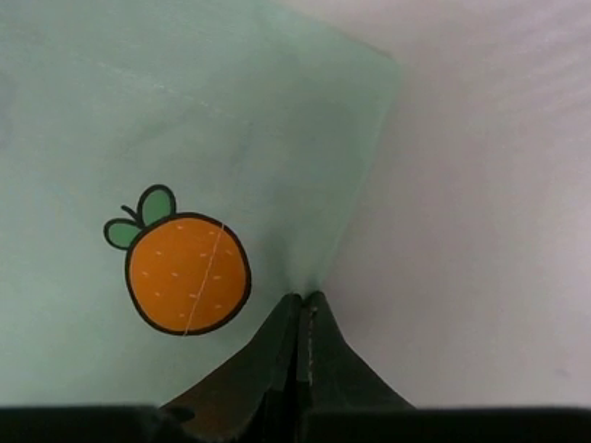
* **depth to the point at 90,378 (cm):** 16.6
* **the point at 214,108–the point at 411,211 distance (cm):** 5.2
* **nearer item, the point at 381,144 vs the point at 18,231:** point at 381,144
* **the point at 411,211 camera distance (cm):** 13.5
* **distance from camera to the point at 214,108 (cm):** 13.3
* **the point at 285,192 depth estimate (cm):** 13.7
